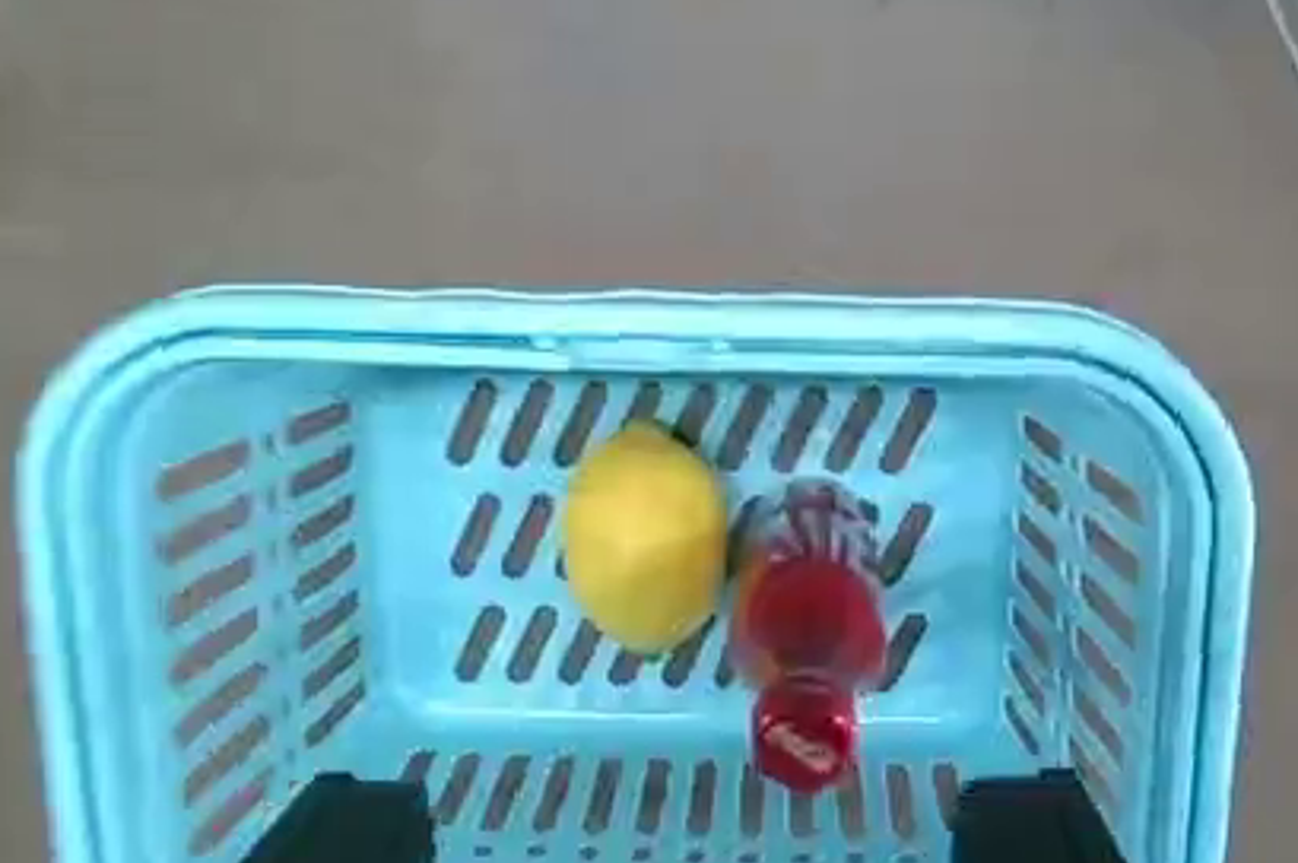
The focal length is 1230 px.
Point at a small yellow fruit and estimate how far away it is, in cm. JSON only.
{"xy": [649, 537], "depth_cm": 44.5}
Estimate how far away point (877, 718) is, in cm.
51.5
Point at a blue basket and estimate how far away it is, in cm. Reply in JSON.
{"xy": [617, 312], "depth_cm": 30.9}
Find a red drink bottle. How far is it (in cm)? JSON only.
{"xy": [804, 607], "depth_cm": 37.9}
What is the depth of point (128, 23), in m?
0.470
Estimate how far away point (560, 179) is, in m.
0.479
